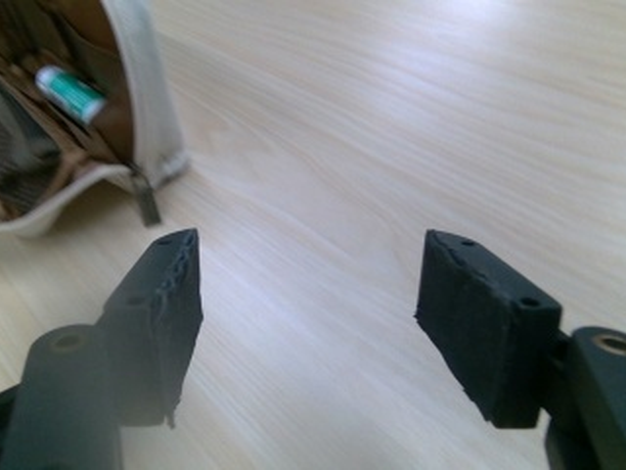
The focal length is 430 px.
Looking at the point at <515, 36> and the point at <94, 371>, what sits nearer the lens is the point at <94, 371>.
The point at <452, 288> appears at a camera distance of 3.6 inches.
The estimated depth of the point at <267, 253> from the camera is 8.4 inches.
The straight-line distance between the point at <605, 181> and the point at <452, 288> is 7.4 inches.
